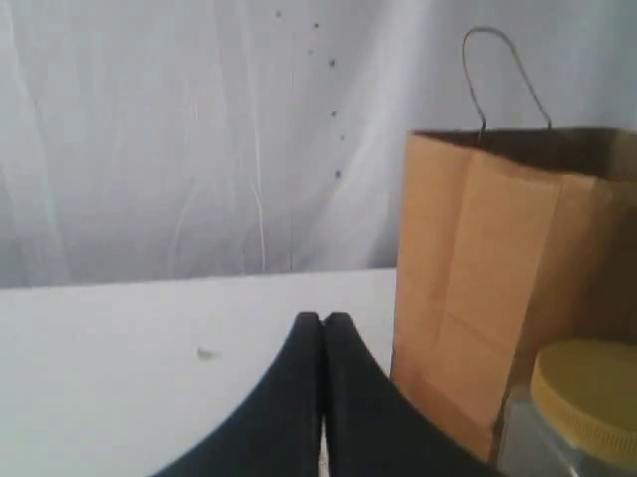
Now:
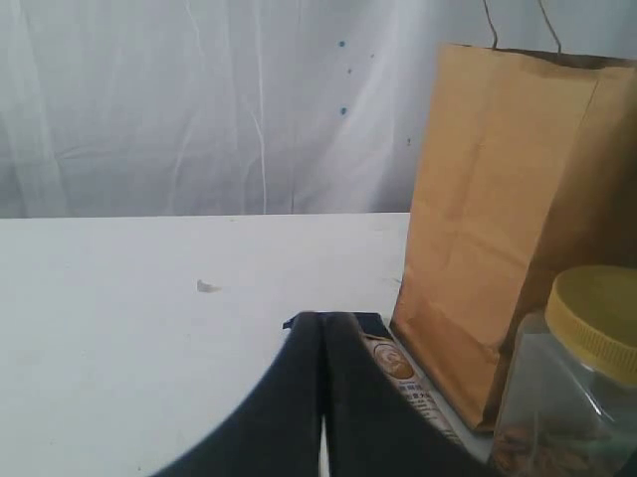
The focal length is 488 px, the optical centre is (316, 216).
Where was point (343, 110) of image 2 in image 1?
[338, 174]
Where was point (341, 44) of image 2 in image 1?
[334, 113]
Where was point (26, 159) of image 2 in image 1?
[30, 230]
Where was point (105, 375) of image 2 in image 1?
[105, 460]
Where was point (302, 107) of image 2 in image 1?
[297, 172]
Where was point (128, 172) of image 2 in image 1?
[130, 239]
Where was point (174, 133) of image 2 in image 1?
[174, 201]
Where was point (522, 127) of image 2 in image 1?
[497, 219]
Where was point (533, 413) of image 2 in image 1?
out of view
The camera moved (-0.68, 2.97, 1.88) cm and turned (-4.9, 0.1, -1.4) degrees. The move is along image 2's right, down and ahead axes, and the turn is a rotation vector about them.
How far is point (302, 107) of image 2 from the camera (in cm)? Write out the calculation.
Match in image 1: (297, 172)
Lens distortion: small
Without the rotation = (297, 172) rotated by (4.9, -0.1, 1.4) degrees = (298, 129)
Disparity in y = 129 − 107 = 22 px
Pixels from centre = 129 − 216 = -87 px
Depth = (focal length × move down − pixels from centre × move ahead) ÷ disparity = (488 × 2.97 − (-87) × 1.88) ÷ 22 = (1449.36 − (-163.56)) ÷ 22 = 1612.92 ÷ 22 = 73.3 cm
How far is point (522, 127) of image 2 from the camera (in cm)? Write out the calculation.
Match in image 1: (497, 219)
Lens distortion: small
Without the rotation = (497, 219) rotated by (4.9, -0.1, 1.4) degrees = (497, 182)
Disparity in y = 182 − 127 = 55 px
Pixels from centre = 182 − 216 = -34 px
Depth = (focal length × move down − pixels from centre × move ahead) ÷ disparity = (488 × 2.97 − (-34) × 1.88) ÷ 55 = (1449.36 − (-63.92)) ÷ 55 = 1513.28 ÷ 55 = 27.5 cm
